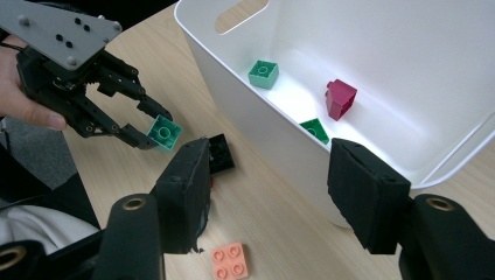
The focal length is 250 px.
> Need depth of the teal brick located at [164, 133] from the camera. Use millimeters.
296 millimeters
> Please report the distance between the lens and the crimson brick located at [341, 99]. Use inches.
11.7 inches
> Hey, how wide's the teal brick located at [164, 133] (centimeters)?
3.3 centimeters
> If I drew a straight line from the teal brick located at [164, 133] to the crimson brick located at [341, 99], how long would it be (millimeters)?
211 millimeters
